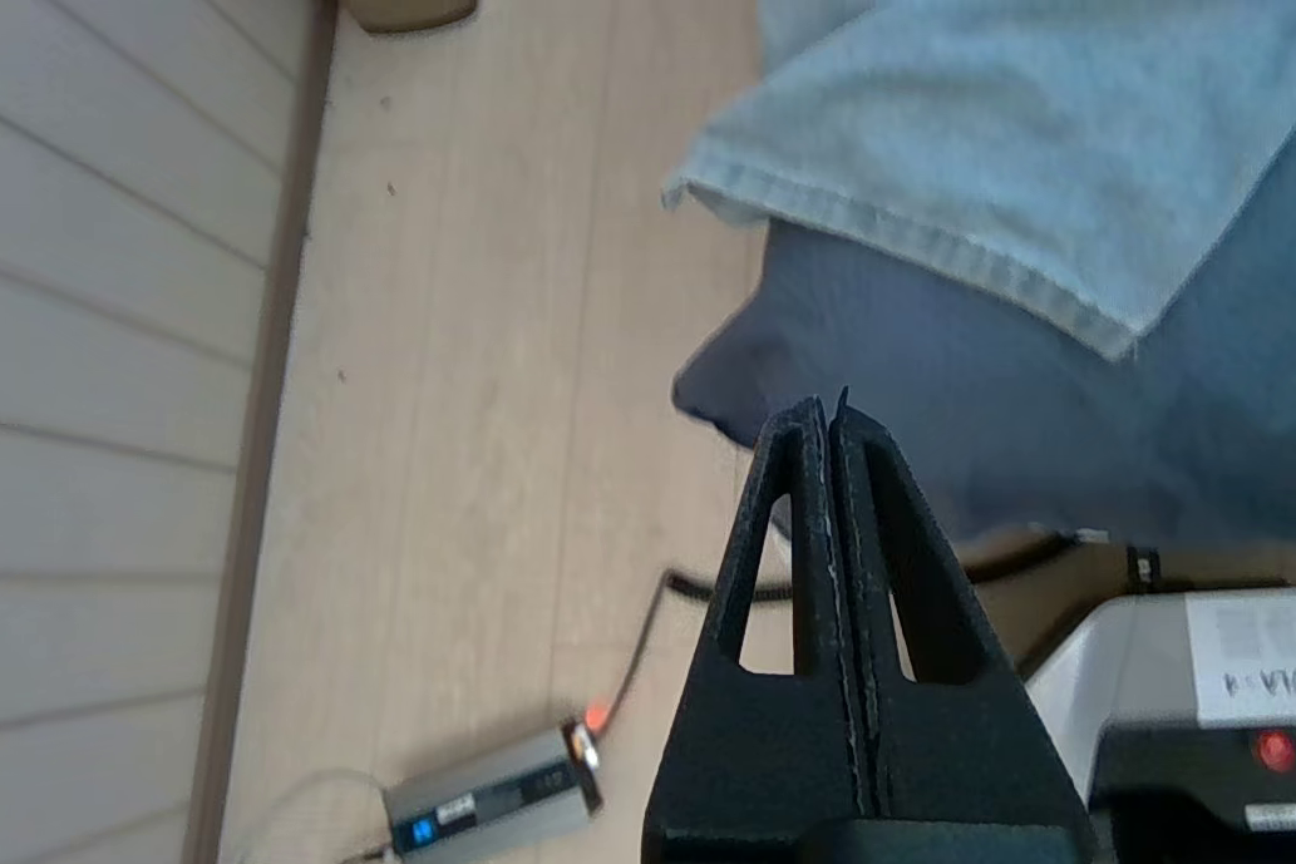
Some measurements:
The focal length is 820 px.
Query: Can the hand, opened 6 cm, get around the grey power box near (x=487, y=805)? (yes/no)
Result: no
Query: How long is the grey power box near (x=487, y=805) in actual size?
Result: 25.0 cm
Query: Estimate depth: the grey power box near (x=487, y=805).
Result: 94.4 cm
